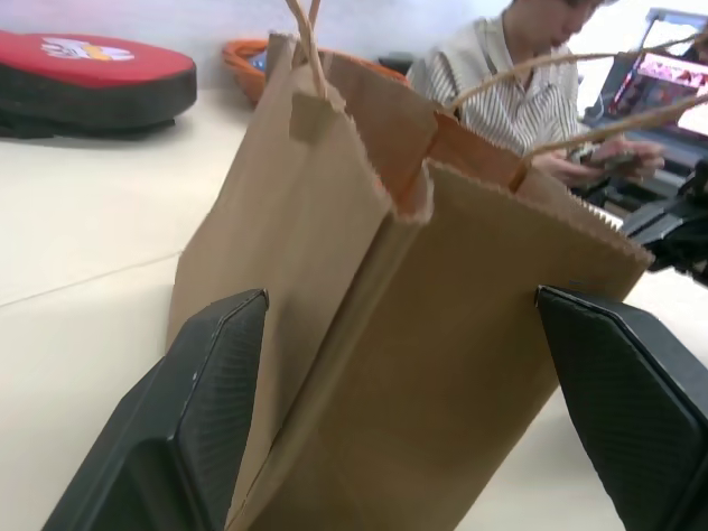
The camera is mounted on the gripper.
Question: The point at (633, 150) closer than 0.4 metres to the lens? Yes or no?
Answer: no

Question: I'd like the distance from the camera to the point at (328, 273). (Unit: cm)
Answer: About 9.2 centimetres.

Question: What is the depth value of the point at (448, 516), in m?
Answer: Maybe 0.122 metres.

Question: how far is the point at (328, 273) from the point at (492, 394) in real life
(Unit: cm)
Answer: ~4.9 centimetres

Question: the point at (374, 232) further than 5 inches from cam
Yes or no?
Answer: no

